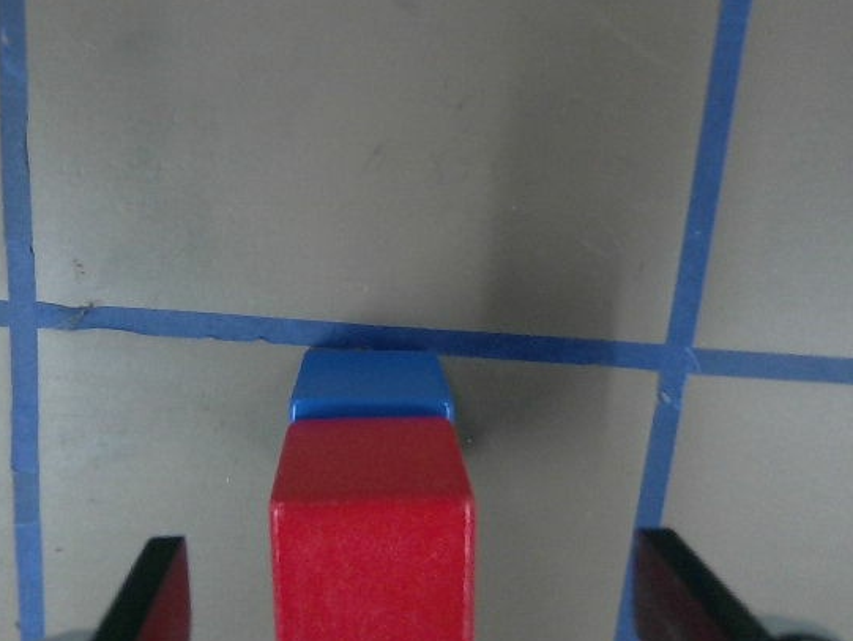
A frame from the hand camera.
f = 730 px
Query: In image terms, is the blue block at 342,382 left of the end effector? Format: JSON
Result: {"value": true}
Query: Does the direction the gripper faces take it within 20 mm of the red block at 371,496? Format: JSON
Result: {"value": true}
Query: How deep is the blue block at 342,382 relative to the fingertips, in the gripper's pointing direction in millimetres? Format: JSON
Result: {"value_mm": 73}
